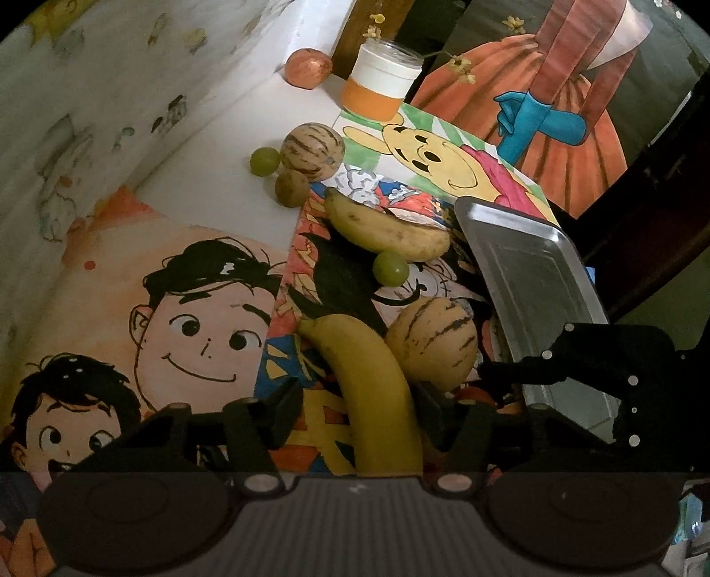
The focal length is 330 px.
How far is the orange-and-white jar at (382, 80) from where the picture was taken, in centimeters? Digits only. 32.3
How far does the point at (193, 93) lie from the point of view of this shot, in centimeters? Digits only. 16.8
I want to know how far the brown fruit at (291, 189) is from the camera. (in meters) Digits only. 0.221
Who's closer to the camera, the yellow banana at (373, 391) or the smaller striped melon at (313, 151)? yellow banana
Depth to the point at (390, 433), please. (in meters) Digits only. 0.135
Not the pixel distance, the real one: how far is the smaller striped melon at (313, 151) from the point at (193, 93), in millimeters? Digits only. 101
